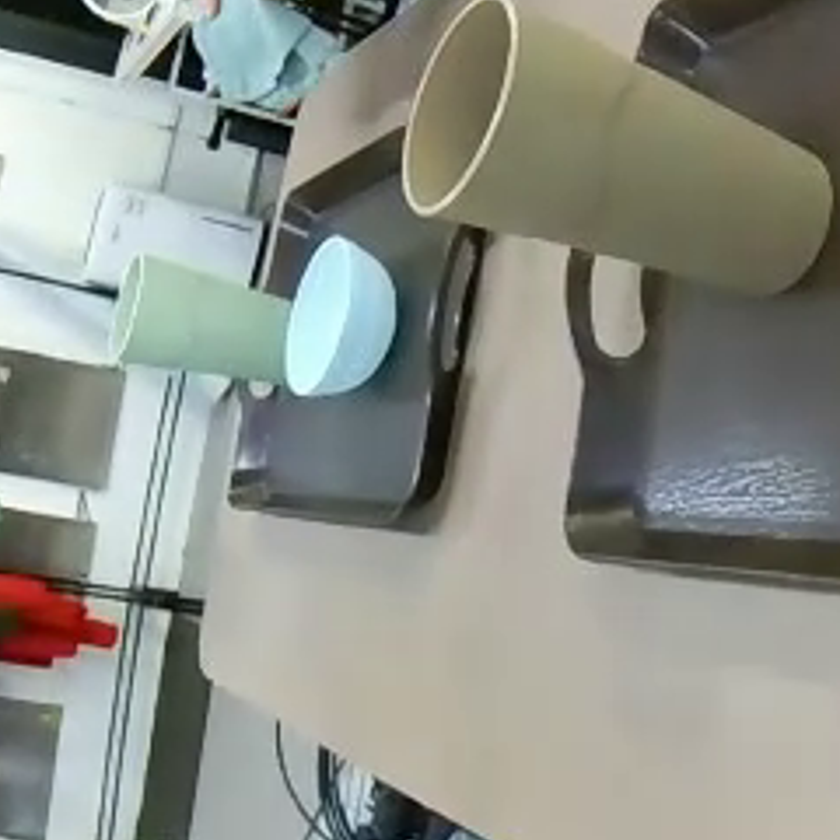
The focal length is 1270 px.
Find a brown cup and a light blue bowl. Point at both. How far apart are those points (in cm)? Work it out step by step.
Brown cup: at (544, 134), depth: about 42.5 cm
Light blue bowl: at (344, 306), depth: about 82.3 cm
Difference across the image: about 13.7 cm
Depth difference = 82.3 - 42.5 = 39.8 cm
Total distance = sqrt(difference across the image^2 + depth difference^2) = sqrt(13.7^2 + 39.8^2) = 42.1 cm
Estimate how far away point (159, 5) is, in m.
2.81
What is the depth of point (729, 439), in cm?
54.6
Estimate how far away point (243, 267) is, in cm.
434.3
